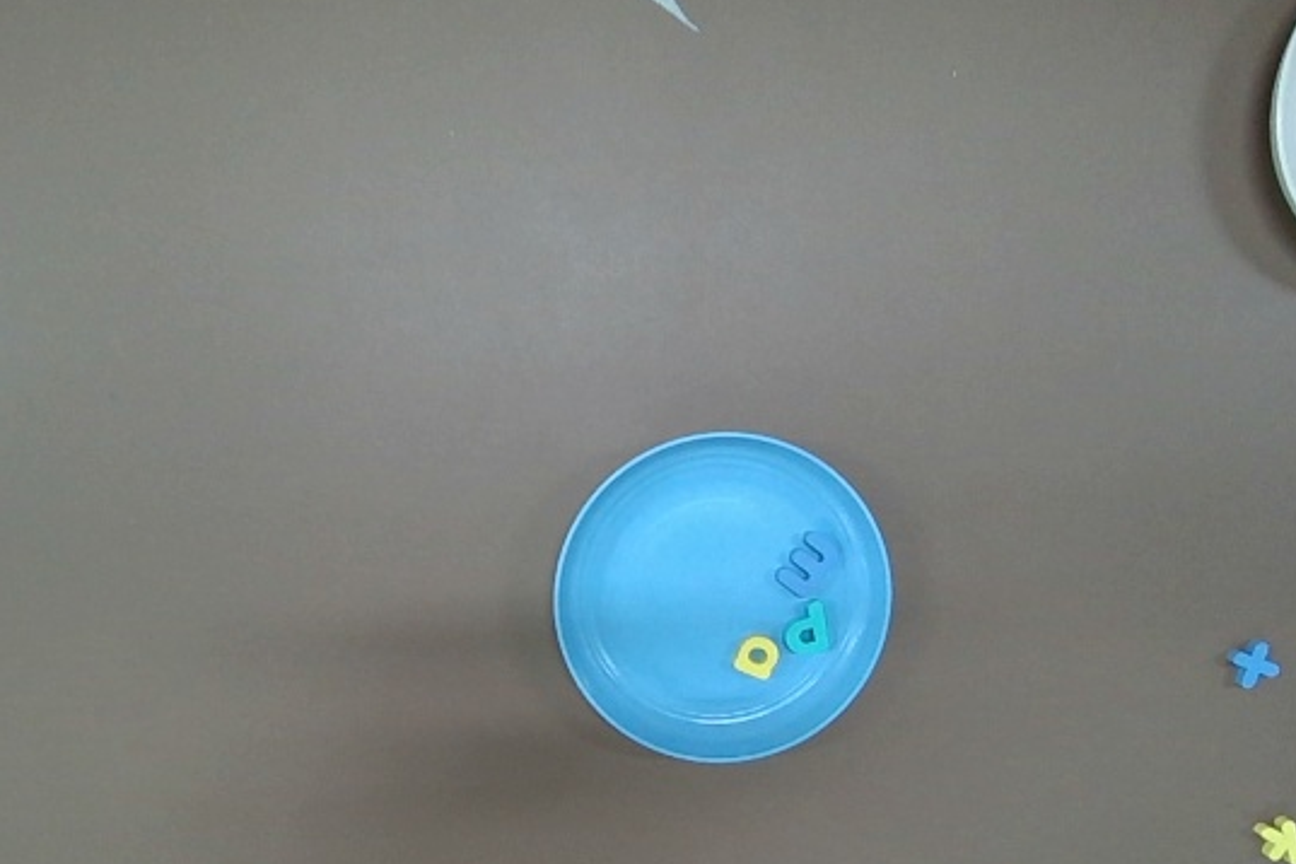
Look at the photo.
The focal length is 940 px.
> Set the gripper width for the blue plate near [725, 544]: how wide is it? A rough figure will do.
20 cm
